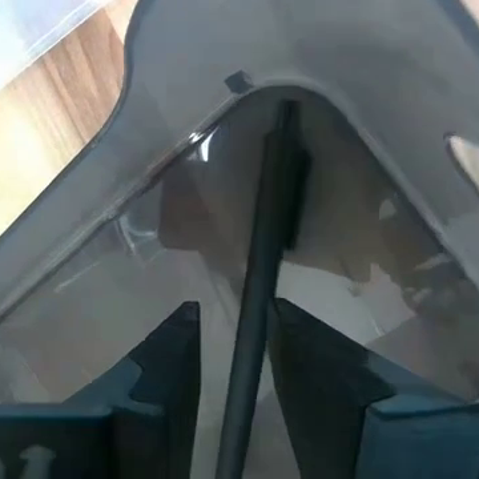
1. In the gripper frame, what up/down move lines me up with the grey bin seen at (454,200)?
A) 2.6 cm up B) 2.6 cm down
A)
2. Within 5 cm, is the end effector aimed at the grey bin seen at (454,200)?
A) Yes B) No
B)
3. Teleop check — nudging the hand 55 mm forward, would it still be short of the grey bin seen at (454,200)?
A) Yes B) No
B)
